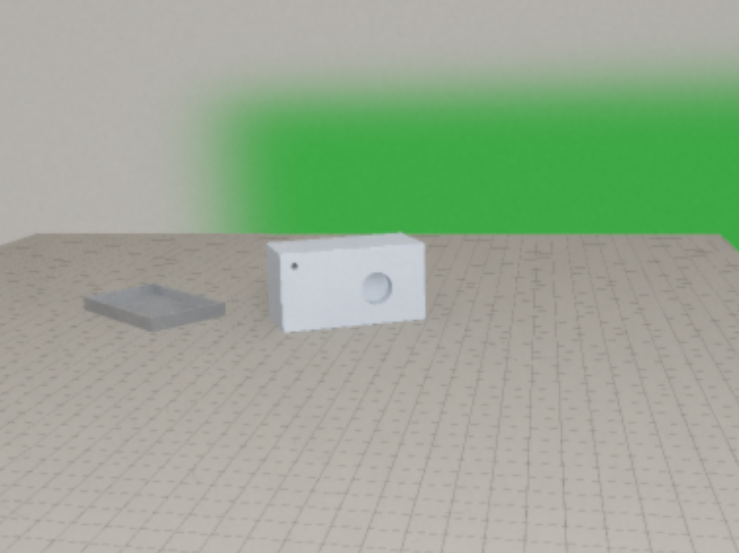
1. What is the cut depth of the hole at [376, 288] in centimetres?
1.0
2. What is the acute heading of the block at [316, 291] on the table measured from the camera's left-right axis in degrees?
17
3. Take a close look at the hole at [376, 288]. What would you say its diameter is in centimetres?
2.3
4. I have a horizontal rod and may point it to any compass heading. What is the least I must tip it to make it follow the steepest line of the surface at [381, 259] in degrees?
90
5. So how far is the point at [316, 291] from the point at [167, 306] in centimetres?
13.9
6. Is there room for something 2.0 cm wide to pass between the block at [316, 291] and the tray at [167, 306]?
Yes.
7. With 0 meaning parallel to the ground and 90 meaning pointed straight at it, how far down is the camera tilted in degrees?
12
